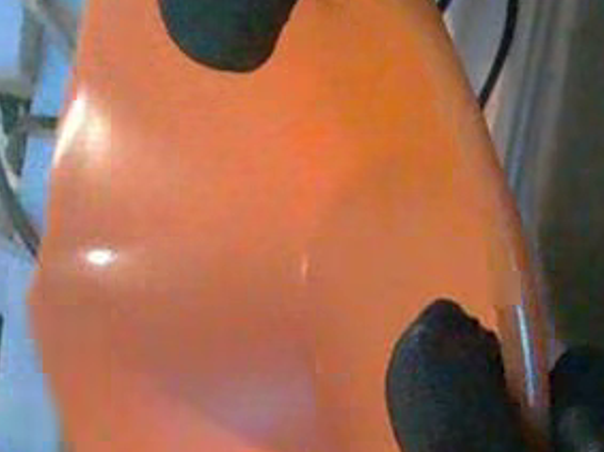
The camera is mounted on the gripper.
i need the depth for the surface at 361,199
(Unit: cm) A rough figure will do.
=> 19 centimetres.
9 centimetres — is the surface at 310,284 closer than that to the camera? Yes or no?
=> No.
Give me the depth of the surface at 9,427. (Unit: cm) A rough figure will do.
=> 48 centimetres.
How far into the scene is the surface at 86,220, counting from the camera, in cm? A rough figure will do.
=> 25 centimetres.
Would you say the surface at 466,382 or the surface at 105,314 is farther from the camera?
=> The surface at 105,314.
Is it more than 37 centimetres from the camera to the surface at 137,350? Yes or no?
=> No.
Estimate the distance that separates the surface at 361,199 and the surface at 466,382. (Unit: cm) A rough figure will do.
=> 11 centimetres.
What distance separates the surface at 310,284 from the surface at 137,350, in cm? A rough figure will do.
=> 6 centimetres.
